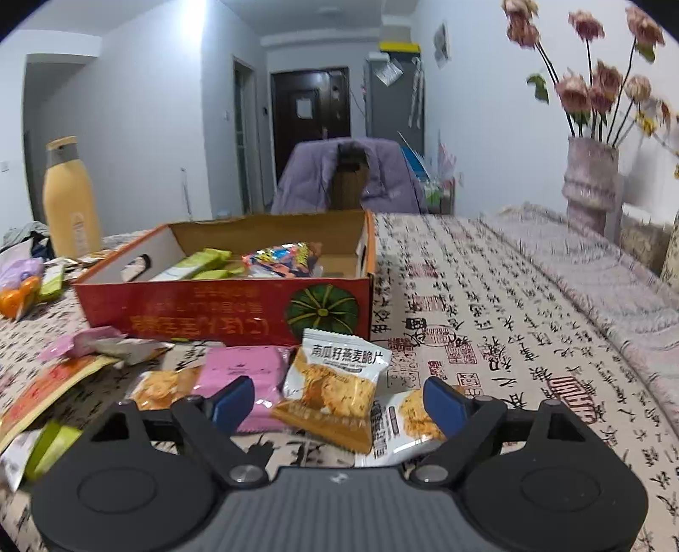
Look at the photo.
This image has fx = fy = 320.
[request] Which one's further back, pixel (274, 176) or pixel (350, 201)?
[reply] pixel (274, 176)
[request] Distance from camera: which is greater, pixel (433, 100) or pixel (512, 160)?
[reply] pixel (433, 100)
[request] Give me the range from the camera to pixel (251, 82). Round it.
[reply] 11 ft
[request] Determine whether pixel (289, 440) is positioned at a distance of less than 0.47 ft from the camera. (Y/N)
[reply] N
